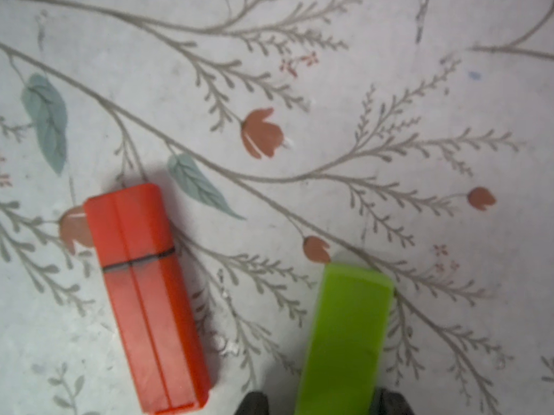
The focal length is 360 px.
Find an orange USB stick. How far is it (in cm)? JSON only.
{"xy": [130, 225], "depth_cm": 8.7}
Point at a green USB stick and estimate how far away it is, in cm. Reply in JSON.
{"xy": [350, 321], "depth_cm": 8.9}
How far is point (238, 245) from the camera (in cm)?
9.5
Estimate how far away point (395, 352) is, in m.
0.098
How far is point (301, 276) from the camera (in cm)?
9.6
